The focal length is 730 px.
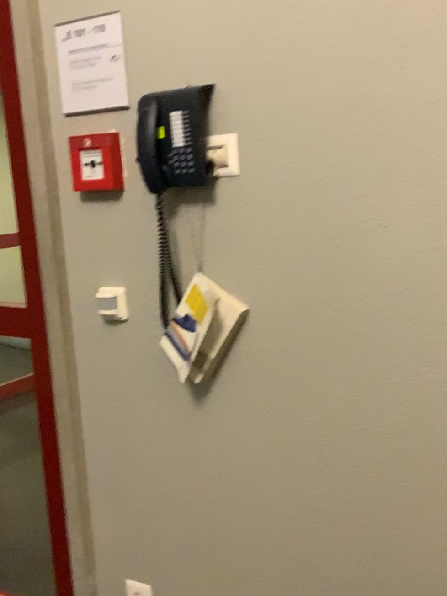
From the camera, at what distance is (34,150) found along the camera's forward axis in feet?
6.08

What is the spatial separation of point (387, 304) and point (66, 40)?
39.7 inches

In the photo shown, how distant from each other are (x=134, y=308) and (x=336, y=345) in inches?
21.3

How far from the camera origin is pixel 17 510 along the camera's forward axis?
2.41 metres

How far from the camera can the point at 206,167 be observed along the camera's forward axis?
1.57 metres

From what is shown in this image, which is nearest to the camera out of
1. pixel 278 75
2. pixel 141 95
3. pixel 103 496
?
pixel 278 75

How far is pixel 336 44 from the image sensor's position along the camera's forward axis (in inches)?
53.9

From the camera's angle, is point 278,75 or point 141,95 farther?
point 141,95

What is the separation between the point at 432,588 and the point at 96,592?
3.29 ft

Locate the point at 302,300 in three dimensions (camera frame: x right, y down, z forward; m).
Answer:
(0.17, 0.01, 1.52)

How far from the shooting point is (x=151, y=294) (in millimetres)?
1740

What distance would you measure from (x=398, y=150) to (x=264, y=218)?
32 centimetres

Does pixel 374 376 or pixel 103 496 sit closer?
pixel 374 376

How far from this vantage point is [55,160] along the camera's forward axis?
183 cm

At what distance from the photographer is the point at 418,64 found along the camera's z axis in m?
1.29

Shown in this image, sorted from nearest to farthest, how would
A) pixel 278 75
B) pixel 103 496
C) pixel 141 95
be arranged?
pixel 278 75
pixel 141 95
pixel 103 496

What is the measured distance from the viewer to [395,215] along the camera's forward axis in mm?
1368

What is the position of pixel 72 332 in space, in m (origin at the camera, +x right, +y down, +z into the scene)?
(-0.40, 0.09, 1.92)

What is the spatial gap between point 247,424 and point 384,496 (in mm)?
342

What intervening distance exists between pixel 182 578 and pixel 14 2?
1.53m

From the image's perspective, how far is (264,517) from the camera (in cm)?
167

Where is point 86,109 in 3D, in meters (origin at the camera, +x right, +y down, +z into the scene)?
(-0.33, -0.46, 1.75)
